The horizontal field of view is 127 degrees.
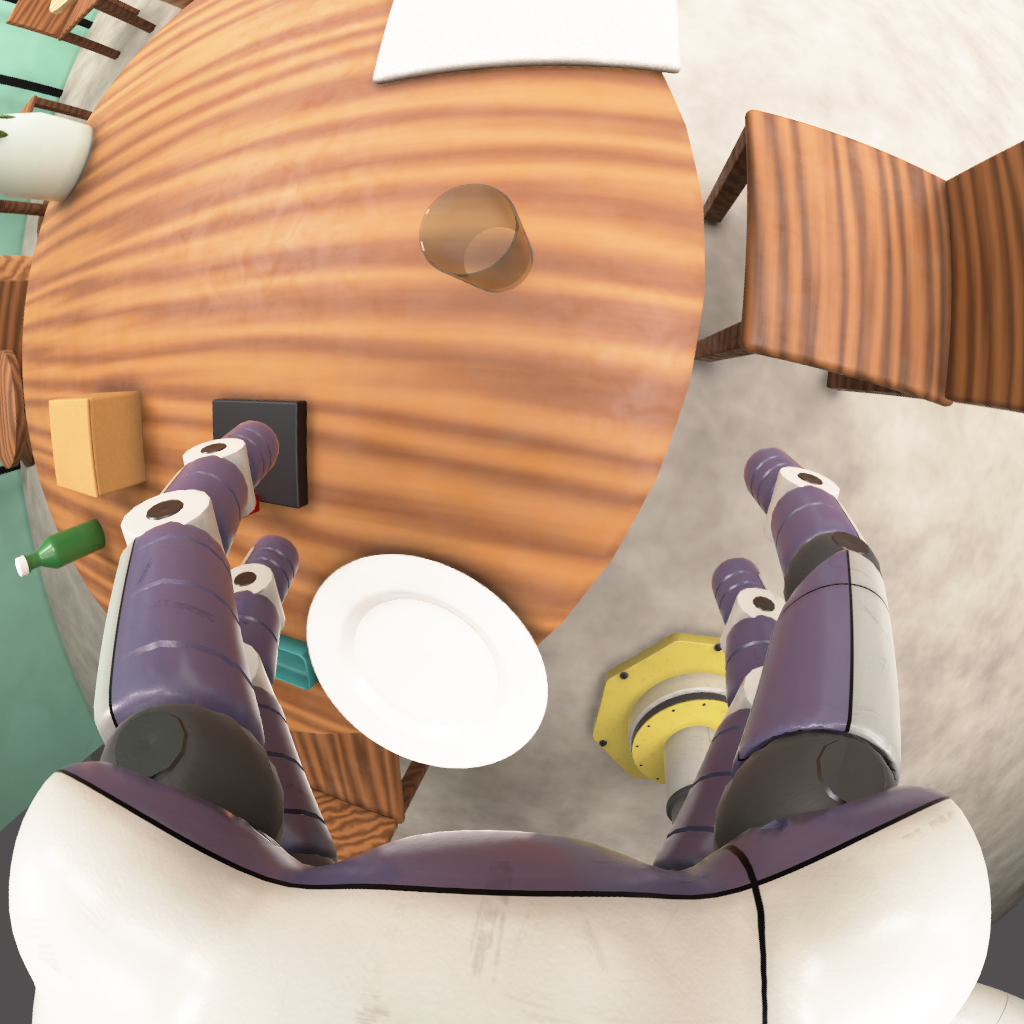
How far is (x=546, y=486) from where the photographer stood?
15.60 inches

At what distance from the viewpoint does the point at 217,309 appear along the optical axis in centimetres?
41.6

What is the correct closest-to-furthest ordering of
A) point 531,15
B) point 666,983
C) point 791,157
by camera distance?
point 666,983, point 531,15, point 791,157

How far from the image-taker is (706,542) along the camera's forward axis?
43.81 inches

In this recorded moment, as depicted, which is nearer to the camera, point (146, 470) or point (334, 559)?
point (334, 559)

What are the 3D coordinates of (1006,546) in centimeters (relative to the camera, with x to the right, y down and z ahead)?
(161.3, 11.3, 87.7)

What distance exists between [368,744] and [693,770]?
77.8cm

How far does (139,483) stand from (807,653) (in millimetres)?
721

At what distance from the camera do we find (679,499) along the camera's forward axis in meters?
1.10

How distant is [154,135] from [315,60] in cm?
30.8

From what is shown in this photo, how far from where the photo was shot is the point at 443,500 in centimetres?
42.0

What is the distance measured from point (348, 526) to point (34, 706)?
158.71 inches

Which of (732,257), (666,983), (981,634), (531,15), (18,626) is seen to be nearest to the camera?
(666,983)

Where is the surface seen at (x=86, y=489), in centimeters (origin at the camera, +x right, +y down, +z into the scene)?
(-56.4, -3.0, 42.8)

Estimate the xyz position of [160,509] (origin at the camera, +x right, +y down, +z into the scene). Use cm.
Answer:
(-9.6, -0.1, 10.0)

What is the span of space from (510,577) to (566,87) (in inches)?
18.33

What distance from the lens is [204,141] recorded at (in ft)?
1.18

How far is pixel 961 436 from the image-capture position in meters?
0.85

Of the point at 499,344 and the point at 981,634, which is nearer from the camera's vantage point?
the point at 499,344

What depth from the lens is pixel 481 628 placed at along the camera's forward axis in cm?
43.4

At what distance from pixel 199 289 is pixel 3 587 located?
350.6 centimetres

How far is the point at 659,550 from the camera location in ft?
3.76

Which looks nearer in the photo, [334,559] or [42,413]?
[334,559]
